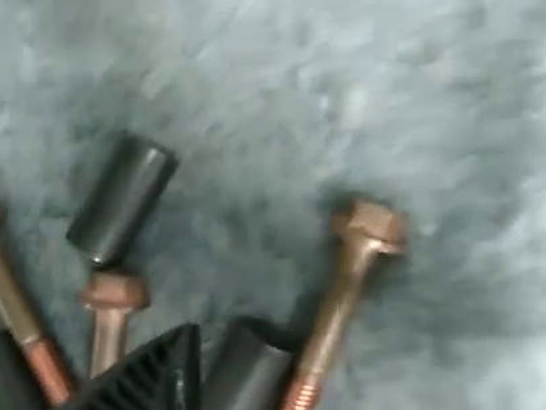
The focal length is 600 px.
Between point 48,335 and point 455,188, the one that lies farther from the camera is point 48,335.
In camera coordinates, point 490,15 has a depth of 0.147 m.
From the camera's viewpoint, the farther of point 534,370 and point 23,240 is point 23,240.
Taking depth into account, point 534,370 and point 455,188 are 0.047 m apart.
